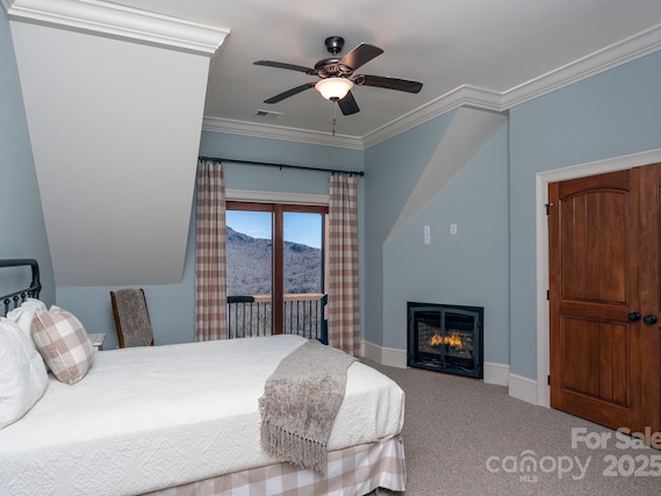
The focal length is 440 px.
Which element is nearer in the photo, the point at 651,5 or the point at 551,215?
the point at 651,5

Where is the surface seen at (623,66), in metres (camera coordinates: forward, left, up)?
(3.27, -2.15, 1.33)

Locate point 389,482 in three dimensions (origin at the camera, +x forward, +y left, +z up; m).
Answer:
(2.34, -0.31, -1.25)

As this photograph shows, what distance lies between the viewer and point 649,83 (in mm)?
3101

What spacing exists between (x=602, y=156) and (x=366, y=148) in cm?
289

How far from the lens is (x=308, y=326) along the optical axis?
5495mm

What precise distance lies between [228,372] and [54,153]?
214 centimetres

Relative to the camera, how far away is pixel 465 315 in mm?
4699

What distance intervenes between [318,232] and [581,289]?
2.99m

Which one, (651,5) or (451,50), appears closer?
(651,5)

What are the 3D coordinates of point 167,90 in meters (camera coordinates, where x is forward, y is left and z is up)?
(3.12, 1.17, 1.14)

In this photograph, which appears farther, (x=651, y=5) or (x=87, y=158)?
(x=87, y=158)

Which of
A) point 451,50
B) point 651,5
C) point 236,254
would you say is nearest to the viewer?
point 651,5

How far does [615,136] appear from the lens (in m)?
3.30

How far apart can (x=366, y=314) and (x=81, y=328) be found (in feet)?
12.3

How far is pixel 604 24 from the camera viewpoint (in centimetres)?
295

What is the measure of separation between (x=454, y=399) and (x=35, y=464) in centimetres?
331

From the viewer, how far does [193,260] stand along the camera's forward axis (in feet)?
15.5

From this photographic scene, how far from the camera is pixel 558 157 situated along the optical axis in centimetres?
370

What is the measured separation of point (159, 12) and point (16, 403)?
91.7 inches

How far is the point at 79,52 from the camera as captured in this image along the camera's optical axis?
2.76 meters

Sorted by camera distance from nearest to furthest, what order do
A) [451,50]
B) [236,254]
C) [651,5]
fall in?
[651,5] < [451,50] < [236,254]

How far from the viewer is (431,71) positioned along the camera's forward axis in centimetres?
364
